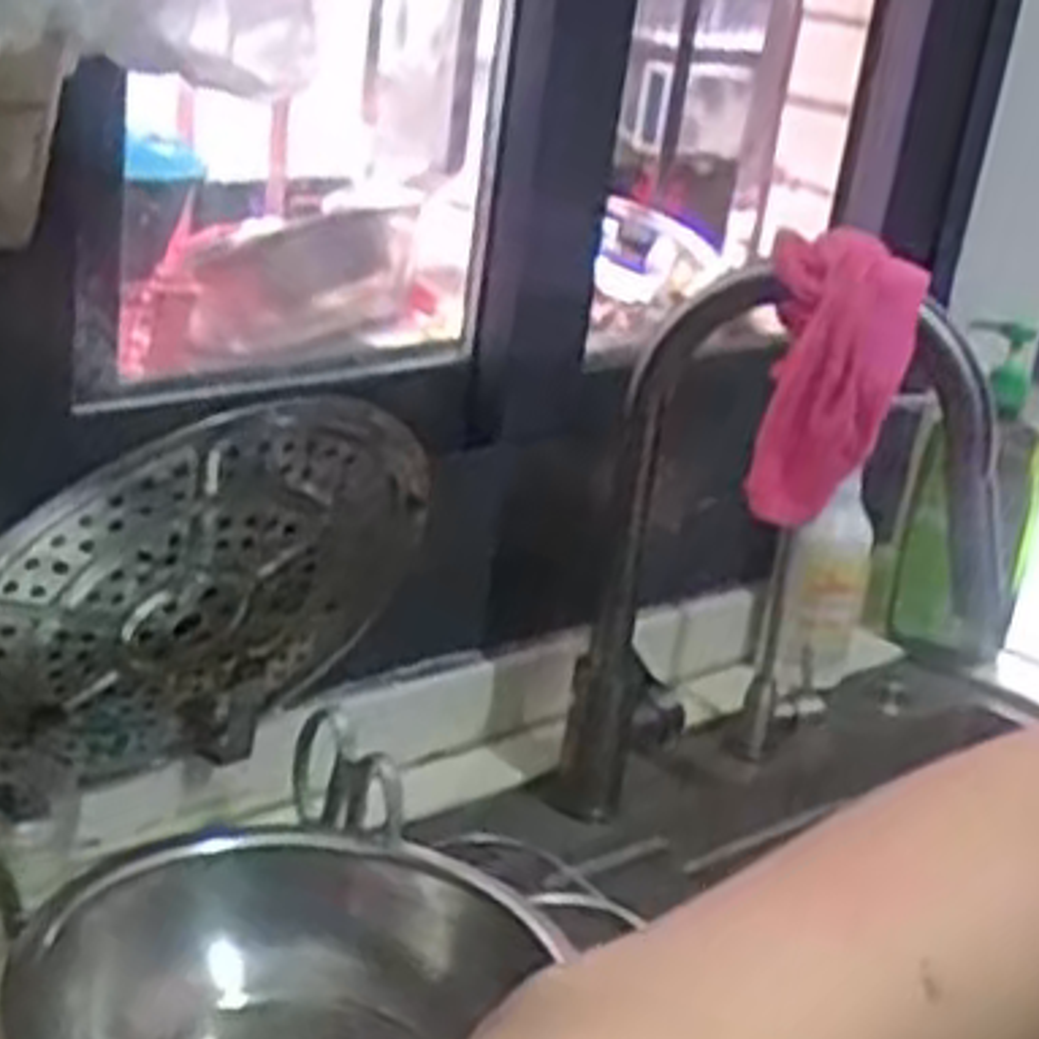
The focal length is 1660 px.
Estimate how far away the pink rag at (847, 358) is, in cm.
99.7
